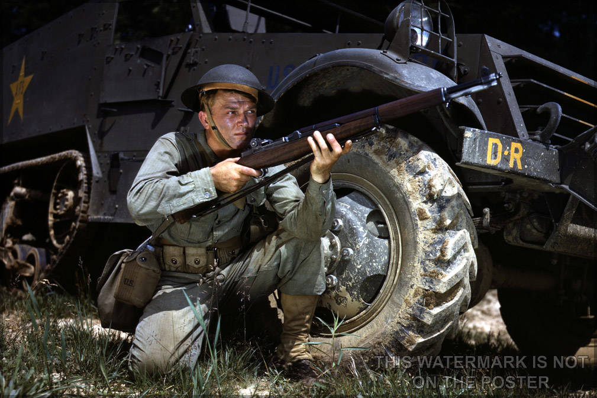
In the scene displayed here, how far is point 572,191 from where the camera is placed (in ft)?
8.62

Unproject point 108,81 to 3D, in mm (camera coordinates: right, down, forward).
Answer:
(-1382, -852, 4320)

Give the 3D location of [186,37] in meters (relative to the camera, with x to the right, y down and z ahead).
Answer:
(-0.75, -1.07, 3.94)

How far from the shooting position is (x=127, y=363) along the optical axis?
9.01 feet

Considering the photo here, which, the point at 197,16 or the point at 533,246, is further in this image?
the point at 197,16

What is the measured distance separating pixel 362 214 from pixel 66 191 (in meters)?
2.87

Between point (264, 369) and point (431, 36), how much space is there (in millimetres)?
1807

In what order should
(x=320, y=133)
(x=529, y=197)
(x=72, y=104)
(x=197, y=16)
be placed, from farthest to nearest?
(x=72, y=104), (x=197, y=16), (x=529, y=197), (x=320, y=133)

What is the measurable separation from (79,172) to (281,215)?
2.23m

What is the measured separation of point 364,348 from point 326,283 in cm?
37

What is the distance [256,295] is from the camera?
2842mm

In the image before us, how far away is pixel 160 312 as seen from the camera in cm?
265

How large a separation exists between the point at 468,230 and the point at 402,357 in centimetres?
63

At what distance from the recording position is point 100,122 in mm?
4398

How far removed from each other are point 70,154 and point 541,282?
3.50 m

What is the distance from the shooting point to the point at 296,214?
103 inches

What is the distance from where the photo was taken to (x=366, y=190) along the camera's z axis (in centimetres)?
284

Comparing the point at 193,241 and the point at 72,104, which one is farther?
the point at 72,104

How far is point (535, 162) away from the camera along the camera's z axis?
2.55 m

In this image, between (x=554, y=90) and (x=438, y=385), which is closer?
(x=438, y=385)

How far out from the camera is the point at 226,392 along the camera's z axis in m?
2.22

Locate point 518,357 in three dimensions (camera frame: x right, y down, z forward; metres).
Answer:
(1.33, 0.96, 3.59)

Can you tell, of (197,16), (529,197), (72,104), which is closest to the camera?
(529,197)
